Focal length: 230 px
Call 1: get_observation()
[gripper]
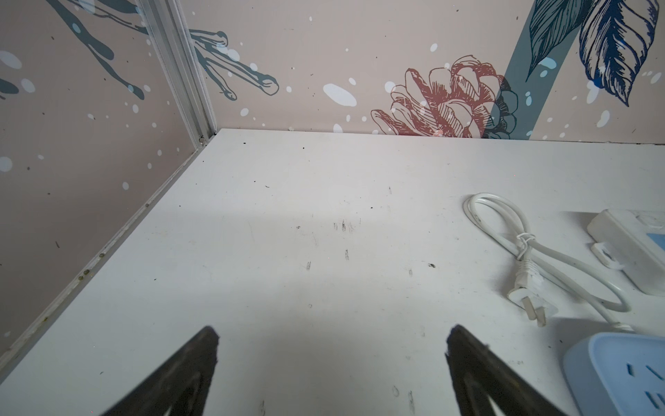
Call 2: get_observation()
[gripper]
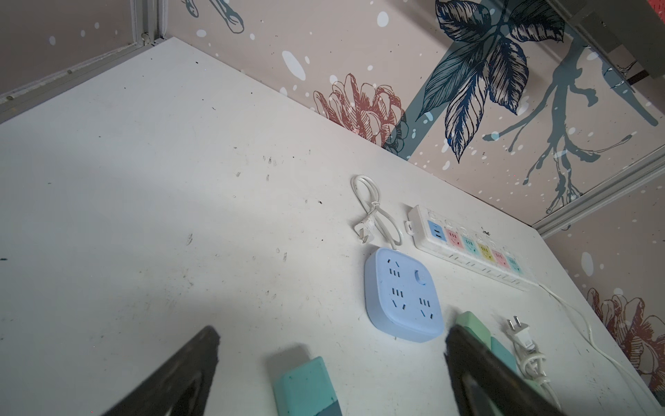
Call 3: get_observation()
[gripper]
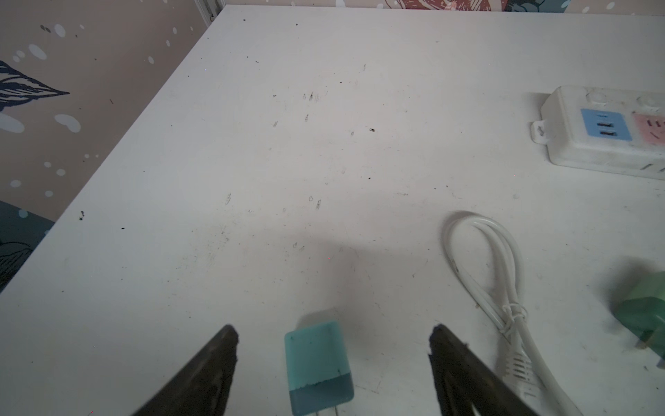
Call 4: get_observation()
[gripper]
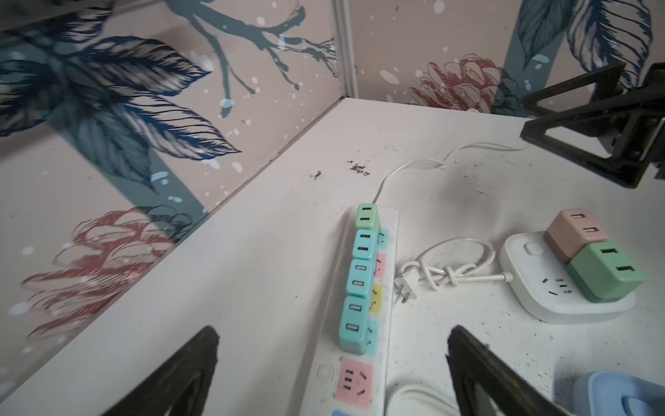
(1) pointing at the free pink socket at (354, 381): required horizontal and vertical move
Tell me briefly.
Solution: 2.6 centimetres right and 17.1 centimetres down to line up with the free pink socket at (354, 381).
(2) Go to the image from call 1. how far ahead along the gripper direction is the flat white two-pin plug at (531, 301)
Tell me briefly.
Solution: 7.3 centimetres in the pointing direction.
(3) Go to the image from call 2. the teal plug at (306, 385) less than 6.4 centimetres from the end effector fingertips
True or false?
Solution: False
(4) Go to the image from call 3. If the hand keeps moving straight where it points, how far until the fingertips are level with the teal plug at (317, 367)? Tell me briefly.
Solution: 3.1 centimetres or so.
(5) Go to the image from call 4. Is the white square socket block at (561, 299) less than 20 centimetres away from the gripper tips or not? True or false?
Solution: False
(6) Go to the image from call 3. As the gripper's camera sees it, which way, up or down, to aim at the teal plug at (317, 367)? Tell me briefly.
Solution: Looks like down.
